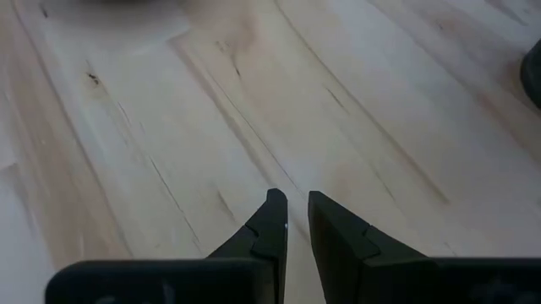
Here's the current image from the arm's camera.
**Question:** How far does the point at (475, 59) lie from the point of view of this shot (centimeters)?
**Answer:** Its depth is about 16.9 cm.

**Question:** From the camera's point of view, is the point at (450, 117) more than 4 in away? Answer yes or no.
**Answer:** Yes.

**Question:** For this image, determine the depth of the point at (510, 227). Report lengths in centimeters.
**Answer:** About 13.3 cm.

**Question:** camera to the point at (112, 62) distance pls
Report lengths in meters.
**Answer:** Somewhere near 0.178 m.

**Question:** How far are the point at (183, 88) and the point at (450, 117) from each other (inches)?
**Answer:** About 6.2 in, straight-line.

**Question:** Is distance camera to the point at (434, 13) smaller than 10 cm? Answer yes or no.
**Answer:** No.

